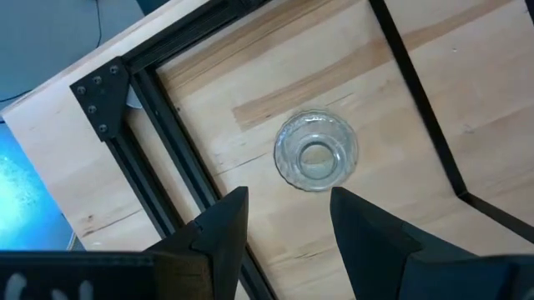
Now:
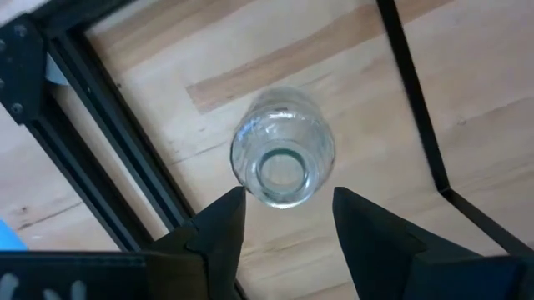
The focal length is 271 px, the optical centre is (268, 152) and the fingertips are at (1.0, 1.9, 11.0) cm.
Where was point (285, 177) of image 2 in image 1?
[320, 162]
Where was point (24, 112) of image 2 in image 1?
[107, 131]
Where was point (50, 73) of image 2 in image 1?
[130, 100]
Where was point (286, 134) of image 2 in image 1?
[319, 131]
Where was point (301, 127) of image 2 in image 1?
[330, 126]
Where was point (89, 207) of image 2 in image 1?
[148, 214]
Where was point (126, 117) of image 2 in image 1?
[183, 135]
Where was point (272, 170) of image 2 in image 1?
[309, 158]
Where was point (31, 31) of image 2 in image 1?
[121, 69]
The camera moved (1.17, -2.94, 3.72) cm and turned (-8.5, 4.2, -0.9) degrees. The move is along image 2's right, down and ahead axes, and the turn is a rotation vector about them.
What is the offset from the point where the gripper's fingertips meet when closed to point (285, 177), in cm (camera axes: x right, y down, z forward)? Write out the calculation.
Match in image 1: (320, 162)
Lens distortion: small
With the camera's turn undone = (320, 162) rotated by (8.5, -4.2, 0.9) degrees = (300, 122)
Parallax in y = 122 − 177 = -55 px
Pixels from centre = 122 − 152 = -30 px
Depth = (focal length × move down − pixels from centre × move ahead) / parallax = (271 × (-2.94) − (-30) × 3.72) / (-55) = (-796.74 − (-111.6)) / (-55) = -685.14 / (-55) = 12.5 cm
Right of the camera = (x − centre x) × depth / focal length = (285 − 268) × 12.5 / 271 = 0.8 cm
Down from the camera = (y − centre y) × depth / focal length = (177 − 152) × 12.5 / 271 = 1.2 cm
From the fingertips = (right, down, depth) − fingertips = (0.8, 1.2, 12.5) − (1.0, 1.9, 11.0) = (-0.2, -0.7, 1.5) cm
Between the fingers? no
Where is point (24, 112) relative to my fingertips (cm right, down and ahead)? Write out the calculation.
Match in image 1: (107, 131)
Lens distortion: small
With the camera's turn undone = (107, 131) rotated by (8.5, -4.2, 0.9) degrees = (75, 85)
Parallax in x = 75 − 24 = 51 px
Pixels from centre = 75 − 268 = -193 px
Depth = (focal length × move right − pixels from centre × move ahead) / parallax = (271 × 1.17 − (-193) × 3.72) / 51 = (317.07 − (-717.96)) / 51 = 1035.03 / 51 = 20.3 cm
Right of the camera ≈ -18.5 cm
Down from the camera ≈ -3.0 cm
From the fingertips = (right, down, depth) − fingertips = (-18.5, -3.0, 20.3) − (1.0, 1.9, 11.0) = (-19.5, -4.9, 9.3) cm
Between the fingers? no
